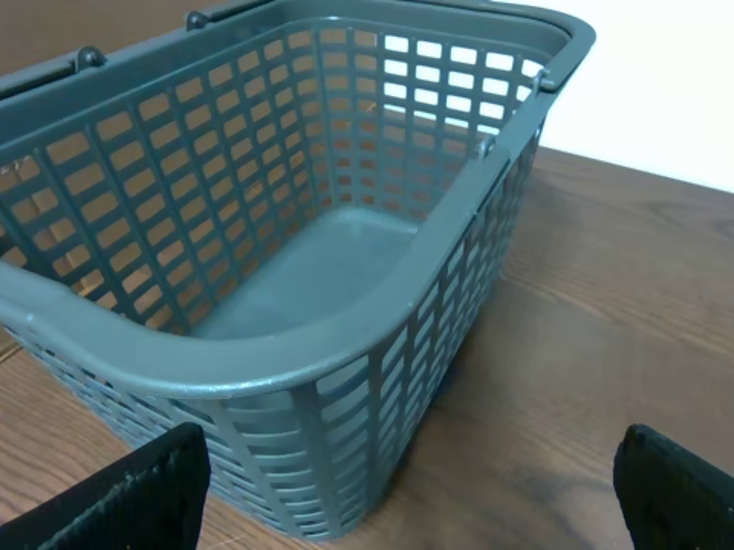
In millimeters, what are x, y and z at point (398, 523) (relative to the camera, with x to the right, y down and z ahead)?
(24, 187, 371)

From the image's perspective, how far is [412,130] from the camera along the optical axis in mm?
522

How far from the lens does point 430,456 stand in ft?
1.339

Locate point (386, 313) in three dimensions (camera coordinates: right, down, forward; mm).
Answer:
(6, 12, 159)

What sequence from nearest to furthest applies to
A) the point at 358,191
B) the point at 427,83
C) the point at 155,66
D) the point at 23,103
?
1. the point at 23,103
2. the point at 155,66
3. the point at 427,83
4. the point at 358,191

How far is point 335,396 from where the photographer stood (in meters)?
0.198

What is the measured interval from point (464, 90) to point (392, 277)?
351 mm

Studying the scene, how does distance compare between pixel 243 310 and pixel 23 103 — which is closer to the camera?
pixel 23 103

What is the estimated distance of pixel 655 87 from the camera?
0.652 metres

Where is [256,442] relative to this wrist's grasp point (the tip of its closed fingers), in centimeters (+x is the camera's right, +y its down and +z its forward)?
(-5.3, 3.6, 11.6)

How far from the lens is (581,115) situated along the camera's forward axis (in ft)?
2.408

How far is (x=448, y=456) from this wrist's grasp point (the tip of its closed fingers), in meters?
0.339

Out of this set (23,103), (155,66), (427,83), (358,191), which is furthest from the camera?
(358,191)

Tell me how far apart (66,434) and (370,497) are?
0.289m

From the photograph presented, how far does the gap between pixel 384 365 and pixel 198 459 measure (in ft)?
0.454

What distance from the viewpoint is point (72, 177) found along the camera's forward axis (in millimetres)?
361

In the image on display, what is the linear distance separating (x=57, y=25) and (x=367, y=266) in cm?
36.0

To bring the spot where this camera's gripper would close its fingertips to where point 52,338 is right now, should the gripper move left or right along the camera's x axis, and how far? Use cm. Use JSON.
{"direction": "left", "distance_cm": 10.3}

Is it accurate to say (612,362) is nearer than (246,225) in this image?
Yes

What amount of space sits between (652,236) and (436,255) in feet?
1.785

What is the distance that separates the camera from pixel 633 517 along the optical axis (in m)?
0.084

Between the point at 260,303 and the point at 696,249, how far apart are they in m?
0.522

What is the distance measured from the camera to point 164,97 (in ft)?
1.319

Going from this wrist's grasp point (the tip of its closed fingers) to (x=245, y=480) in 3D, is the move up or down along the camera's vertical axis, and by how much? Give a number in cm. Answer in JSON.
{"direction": "down", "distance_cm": 7.0}

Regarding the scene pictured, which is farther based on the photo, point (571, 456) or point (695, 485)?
point (571, 456)

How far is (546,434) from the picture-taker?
0.415 m

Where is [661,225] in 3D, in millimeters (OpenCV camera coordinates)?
(386, -65, 617)
